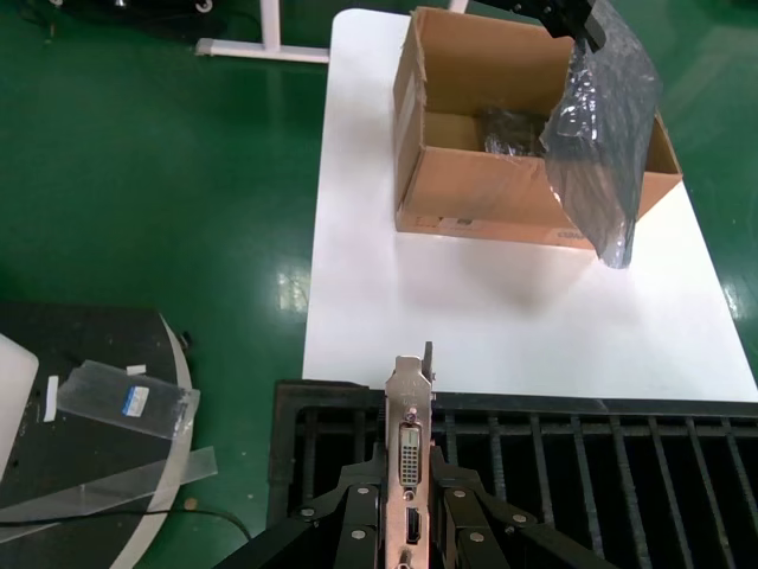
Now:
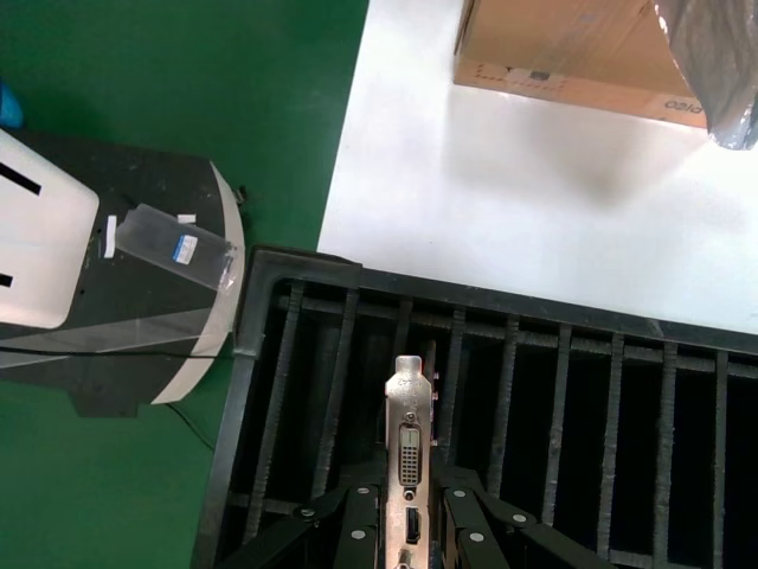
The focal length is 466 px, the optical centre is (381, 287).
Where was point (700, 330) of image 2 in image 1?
[631, 401]
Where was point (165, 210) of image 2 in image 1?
[112, 364]
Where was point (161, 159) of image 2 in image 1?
[107, 314]
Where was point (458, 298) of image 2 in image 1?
[450, 403]
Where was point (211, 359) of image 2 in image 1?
[165, 514]
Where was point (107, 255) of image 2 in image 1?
[47, 418]
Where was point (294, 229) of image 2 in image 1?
[240, 366]
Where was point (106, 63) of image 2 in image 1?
[38, 227]
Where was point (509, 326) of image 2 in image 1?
[491, 422]
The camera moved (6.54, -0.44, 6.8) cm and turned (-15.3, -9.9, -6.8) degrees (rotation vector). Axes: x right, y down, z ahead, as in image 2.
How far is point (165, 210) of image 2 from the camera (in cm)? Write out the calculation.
In image 1: (112, 364)
Lens distortion: small
With the camera's turn undone = (112, 364) rotated by (15.3, 9.9, 6.8) degrees = (211, 212)
Parallax in x = 211 - 165 = 46 px
Pixels from centre = 211 - 381 = -170 px
Depth = (focal length * move right - pixels from centre * move ahead) / parallax = (466 * 6.54 - (-170) * 6.8) / 46 = (3047.64 - (-1156)) / 46 = 4203.64 / 46 = 91.4 cm
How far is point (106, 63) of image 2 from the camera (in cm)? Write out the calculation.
In image 1: (38, 227)
Lens distortion: small
With the camera's turn undone = (38, 227) rotated by (15.3, 9.9, 6.8) degrees = (144, 71)
Parallax in x = 144 - 106 = 38 px
Pixels from centre = 144 - 381 = -237 px
Depth = (focal length * move right - pixels from centre * move ahead) / parallax = (466 * 6.54 - (-237) * 6.8) / 38 = (3047.64 - (-1611.6)) / 38 = 4659.24 / 38 = 122.6 cm
